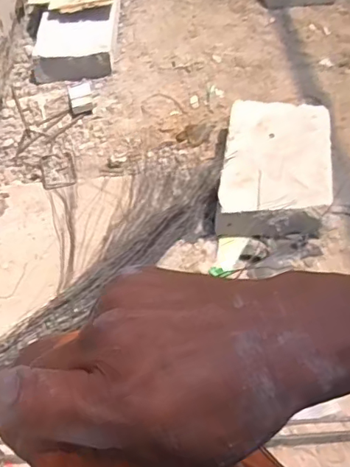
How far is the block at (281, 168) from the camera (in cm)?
103.7
